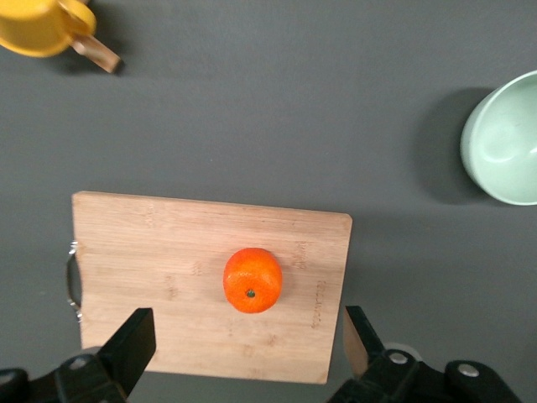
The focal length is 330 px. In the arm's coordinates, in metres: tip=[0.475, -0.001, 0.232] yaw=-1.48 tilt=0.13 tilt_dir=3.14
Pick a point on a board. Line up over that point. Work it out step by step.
Board: at (152, 261)
Where the gripper would land: (264, 217)
Gap right in the image ≈ -0.141 m
Gap up in the image ≈ -0.054 m
Image right, in the arm's axes = (cos(yaw), sin(yaw)) = (cos(-1.48), sin(-1.48)) = (0.091, -0.996)
Image up, in the arm's axes = (-sin(yaw), cos(yaw)) = (0.996, 0.091)
Move = gap right × image right + gap up × image up = -0.141 × (0.091, -0.996) + (-0.054) × (0.996, 0.091) = (-0.067, 0.136) m
Target = tip + move = (0.475, -0.001) + (-0.067, 0.136) = (0.408, 0.135) m
Length of the move = √((-0.067)² + 0.136²) = 0.152 m
Lined up to begin with (within 0.02 m)? 0.152 ≥ 0.02, so no
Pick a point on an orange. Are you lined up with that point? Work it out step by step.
Orange: at (252, 280)
Where the gripper would land: (264, 217)
Gap right in the image ≈ -0.012 m
Gap up in the image ≈ -0.056 m
Image right, in the arm's axes = (cos(yaw), sin(yaw)) = (cos(-1.48), sin(-1.48)) = (0.091, -0.996)
Image up, in the arm's axes = (-sin(yaw), cos(yaw)) = (0.996, 0.091)
Move = gap right × image right + gap up × image up = -0.012 × (0.091, -0.996) + (-0.056) × (0.996, 0.091) = (-0.057, 0.007) m
Target = tip + move = (0.475, -0.001) + (-0.057, 0.007) = (0.418, 0.006) m
Length of the move = √((-0.057)² + 0.007²) = 0.057 m
Lined up (within 0.02 m)? 0.057 ≥ 0.02, so no
